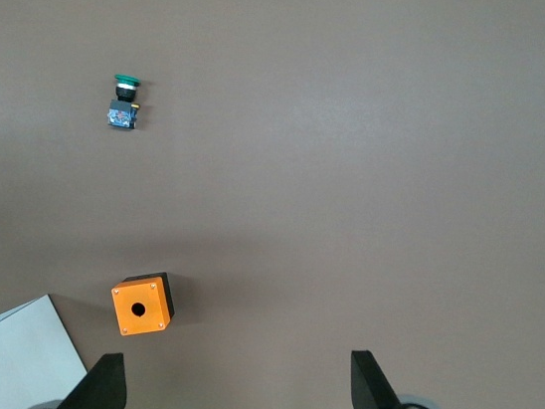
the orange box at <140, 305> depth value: 0.601 metres.
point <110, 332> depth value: 0.659 metres.
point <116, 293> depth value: 0.588 metres.
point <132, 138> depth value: 0.627 metres.
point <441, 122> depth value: 0.625 metres.
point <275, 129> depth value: 0.626 metres.
